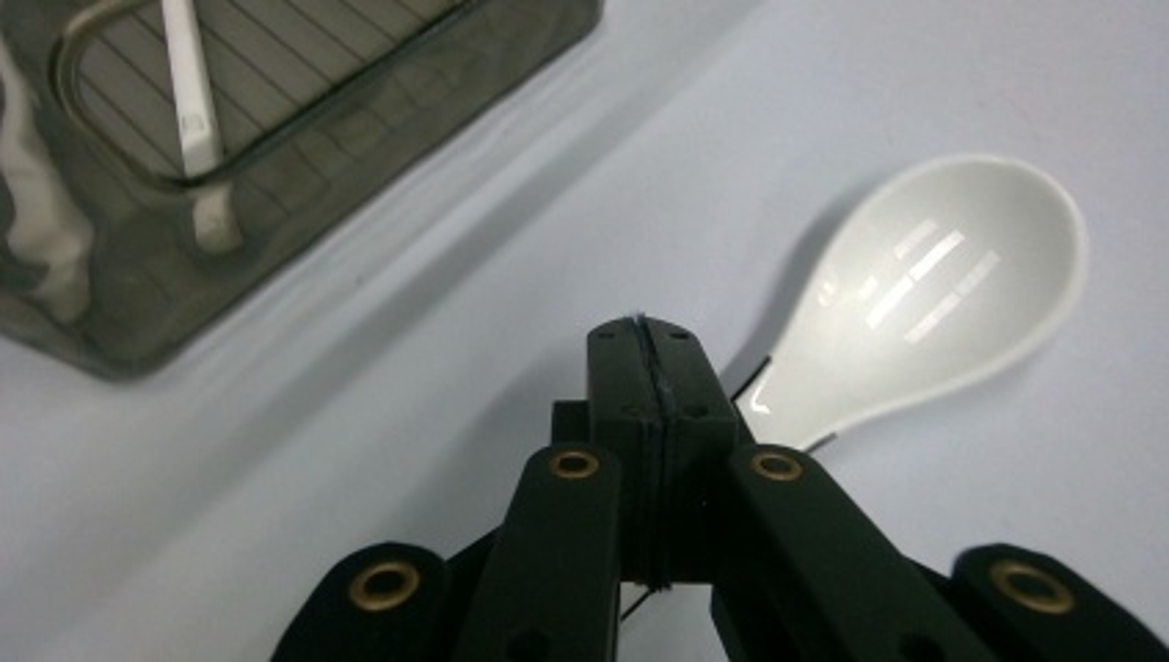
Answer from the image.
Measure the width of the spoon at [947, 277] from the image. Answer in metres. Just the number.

0.045

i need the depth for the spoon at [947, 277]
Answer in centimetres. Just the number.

12.5

